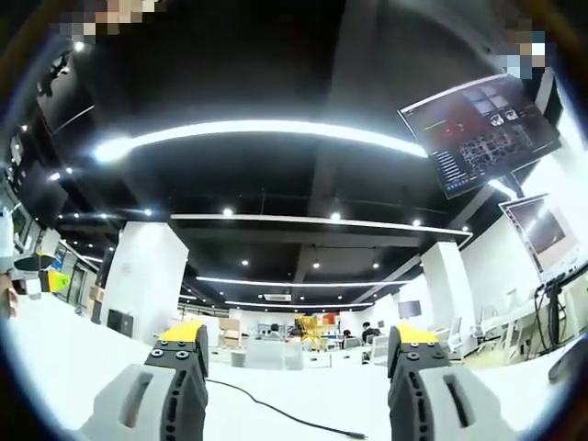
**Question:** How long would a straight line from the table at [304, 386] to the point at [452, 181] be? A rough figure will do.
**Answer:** The direct distance between the table at [304, 386] and the point at [452, 181] works out to 0.8 m.

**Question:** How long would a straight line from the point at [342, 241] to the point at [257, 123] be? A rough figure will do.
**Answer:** The direct distance between the point at [342, 241] and the point at [257, 123] works out to 2.8 m.

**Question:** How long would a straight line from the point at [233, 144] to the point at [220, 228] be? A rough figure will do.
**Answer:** The direct distance between the point at [233, 144] and the point at [220, 228] works out to 1.8 m.

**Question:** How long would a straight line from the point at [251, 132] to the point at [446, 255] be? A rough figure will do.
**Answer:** The direct distance between the point at [251, 132] and the point at [446, 255] works out to 4.2 m.

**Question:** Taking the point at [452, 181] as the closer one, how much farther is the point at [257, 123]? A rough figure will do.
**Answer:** In this image, the point at [257, 123] is behind the point at [452, 181] by roughly 1.1 m.

